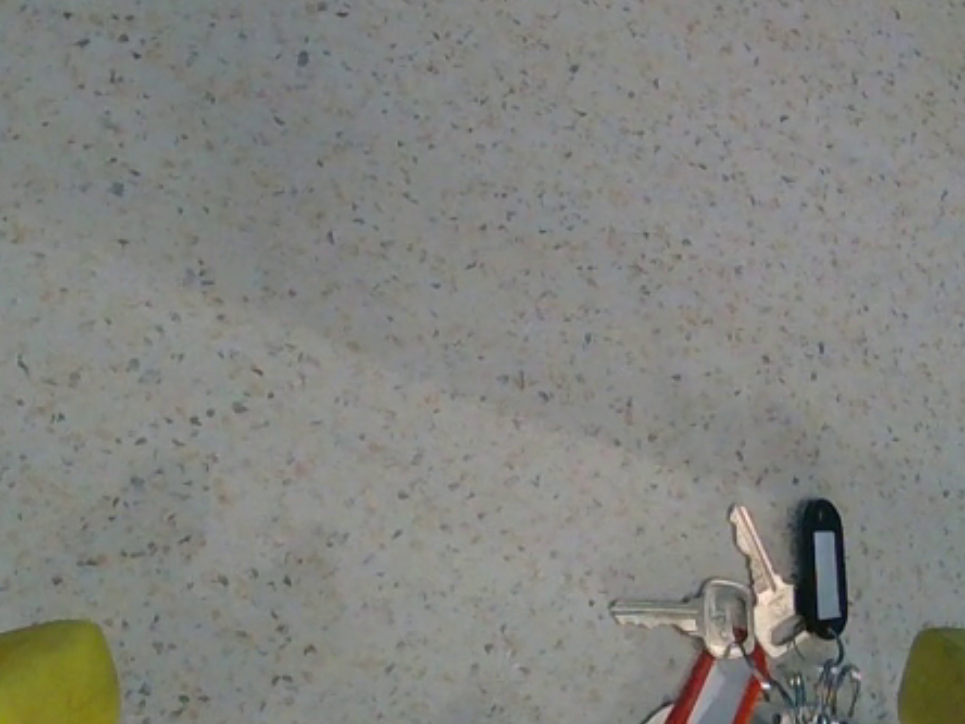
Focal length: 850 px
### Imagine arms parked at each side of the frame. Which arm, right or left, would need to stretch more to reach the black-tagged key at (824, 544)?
left

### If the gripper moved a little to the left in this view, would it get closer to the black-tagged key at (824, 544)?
no

